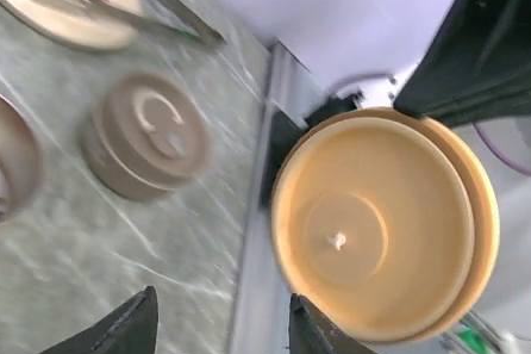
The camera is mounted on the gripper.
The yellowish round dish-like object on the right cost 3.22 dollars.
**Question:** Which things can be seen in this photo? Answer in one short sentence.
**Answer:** There is a yellowish-tan round bowl-like object, a brownish round object, part of another round object, a pale round item at the top left, dark gripper parts and a veined tabletop.

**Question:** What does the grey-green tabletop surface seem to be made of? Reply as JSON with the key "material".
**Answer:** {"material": "marble or marble-look stone"}

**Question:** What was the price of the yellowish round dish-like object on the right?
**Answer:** 3.22 dollars

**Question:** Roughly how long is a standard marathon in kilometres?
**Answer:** About 42 kilometres

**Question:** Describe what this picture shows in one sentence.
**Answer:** A tilted, slightly blurry close-up shows a yellowish round dish-like object next to a dark gripper part, with other round items on a grey-green veined surface.

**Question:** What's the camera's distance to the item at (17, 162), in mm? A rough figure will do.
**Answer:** The camera is separated from the item at (17, 162) by 356 mm.

